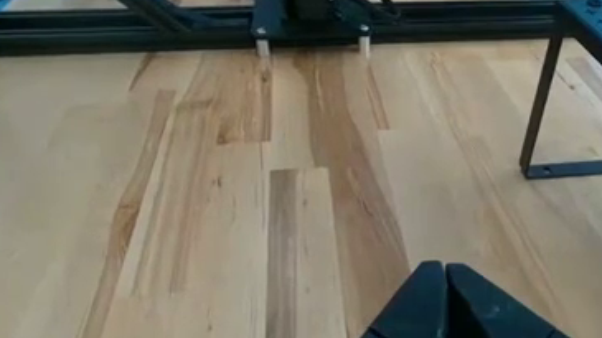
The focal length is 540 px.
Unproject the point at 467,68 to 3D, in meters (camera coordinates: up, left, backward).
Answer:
(0.105, -0.172, -0.540)

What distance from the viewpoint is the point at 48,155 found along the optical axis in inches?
18.07

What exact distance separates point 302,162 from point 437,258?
0.462ft

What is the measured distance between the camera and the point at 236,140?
460mm

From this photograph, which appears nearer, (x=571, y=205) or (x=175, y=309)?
(x=175, y=309)

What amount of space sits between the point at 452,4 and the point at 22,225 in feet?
1.641

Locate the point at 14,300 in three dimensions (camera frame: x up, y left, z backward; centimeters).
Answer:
(-7.7, 16.2, -34.0)

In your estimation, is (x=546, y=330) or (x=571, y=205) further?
(x=571, y=205)

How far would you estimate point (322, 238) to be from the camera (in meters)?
0.360

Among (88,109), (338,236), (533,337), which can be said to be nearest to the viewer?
(533,337)

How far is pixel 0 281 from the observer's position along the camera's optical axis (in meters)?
0.354

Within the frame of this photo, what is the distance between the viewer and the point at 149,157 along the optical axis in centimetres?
44.8

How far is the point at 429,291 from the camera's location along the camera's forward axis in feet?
0.284

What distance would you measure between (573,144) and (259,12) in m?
0.363

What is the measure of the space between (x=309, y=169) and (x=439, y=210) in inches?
4.24

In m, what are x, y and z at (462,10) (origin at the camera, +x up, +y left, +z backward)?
(0.189, -0.193, -0.625)

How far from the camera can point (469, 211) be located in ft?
1.203

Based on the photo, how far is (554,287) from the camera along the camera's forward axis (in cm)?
30.6

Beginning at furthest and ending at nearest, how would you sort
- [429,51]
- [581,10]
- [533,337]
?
[429,51], [581,10], [533,337]

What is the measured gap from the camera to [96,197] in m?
0.412

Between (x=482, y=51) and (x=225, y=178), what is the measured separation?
1.066ft

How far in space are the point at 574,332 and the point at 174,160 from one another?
0.314 meters

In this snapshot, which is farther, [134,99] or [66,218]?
[134,99]
